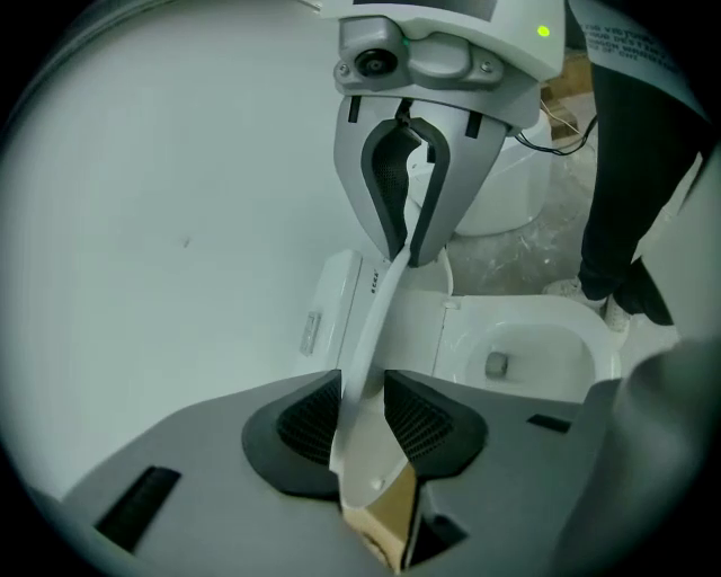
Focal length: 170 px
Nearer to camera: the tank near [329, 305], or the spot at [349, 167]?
The spot at [349, 167] is nearer.
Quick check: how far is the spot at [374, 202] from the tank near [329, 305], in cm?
My estimate is 24.8 cm.
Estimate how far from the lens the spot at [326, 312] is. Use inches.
The spot at [326, 312] sits about 12.8 in away.
